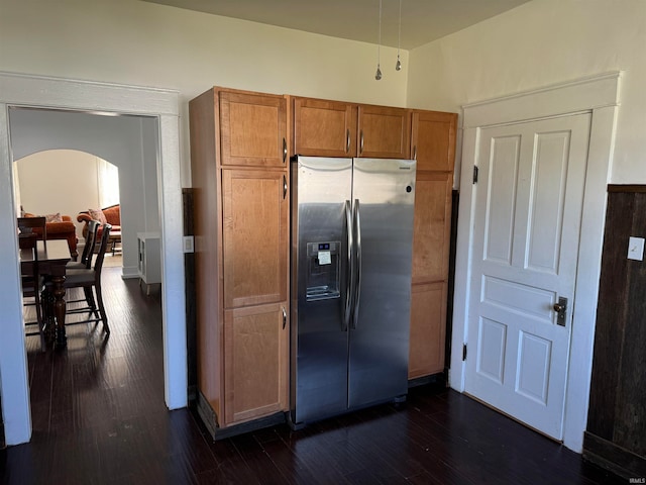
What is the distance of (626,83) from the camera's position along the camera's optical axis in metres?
2.27

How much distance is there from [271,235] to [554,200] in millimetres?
1742

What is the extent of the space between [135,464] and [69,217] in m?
8.93

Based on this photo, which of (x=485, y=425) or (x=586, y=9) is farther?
(x=485, y=425)

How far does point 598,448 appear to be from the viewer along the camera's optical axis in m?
2.45

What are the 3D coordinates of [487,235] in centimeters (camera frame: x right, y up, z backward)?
(117, 5, -309)

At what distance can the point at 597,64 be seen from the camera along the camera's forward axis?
2396 mm

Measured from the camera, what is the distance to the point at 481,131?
3076mm

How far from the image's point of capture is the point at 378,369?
306 centimetres

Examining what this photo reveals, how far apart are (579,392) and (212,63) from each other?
3.10 m

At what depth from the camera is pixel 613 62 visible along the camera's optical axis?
2324 millimetres

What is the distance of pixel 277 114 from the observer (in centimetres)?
259

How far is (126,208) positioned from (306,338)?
5.32m

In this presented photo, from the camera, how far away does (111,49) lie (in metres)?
2.65

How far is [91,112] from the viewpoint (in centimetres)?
262

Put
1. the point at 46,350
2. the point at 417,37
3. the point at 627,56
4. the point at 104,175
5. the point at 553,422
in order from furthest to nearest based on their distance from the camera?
the point at 104,175 → the point at 46,350 → the point at 417,37 → the point at 553,422 → the point at 627,56

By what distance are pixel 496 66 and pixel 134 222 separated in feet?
19.6

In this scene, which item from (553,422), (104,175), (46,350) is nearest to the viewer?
(553,422)

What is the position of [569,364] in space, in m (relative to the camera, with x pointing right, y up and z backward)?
(1.47, -0.72, -2.58)

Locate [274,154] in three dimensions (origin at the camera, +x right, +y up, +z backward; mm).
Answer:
(-294, 531, -2607)

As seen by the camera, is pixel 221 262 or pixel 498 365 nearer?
pixel 221 262

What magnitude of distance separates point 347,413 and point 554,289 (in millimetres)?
1578

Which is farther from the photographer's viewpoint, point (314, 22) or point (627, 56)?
point (314, 22)
